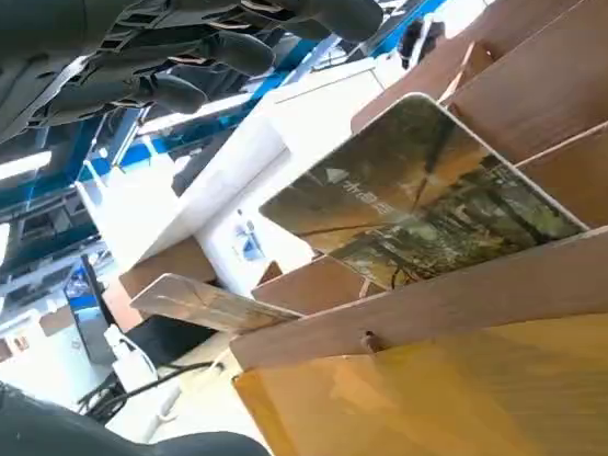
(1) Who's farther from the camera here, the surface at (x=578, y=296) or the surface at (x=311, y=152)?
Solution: The surface at (x=311, y=152) is farther.
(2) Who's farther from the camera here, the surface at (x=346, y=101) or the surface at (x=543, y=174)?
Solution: The surface at (x=346, y=101) is farther.
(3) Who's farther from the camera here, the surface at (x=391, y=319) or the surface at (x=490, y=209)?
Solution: The surface at (x=391, y=319) is farther.
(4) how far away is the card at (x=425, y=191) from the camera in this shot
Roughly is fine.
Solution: Roughly 79 mm.
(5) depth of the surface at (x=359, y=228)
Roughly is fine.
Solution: 92 mm or so.
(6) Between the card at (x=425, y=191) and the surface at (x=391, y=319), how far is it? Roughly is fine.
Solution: About 40 mm.
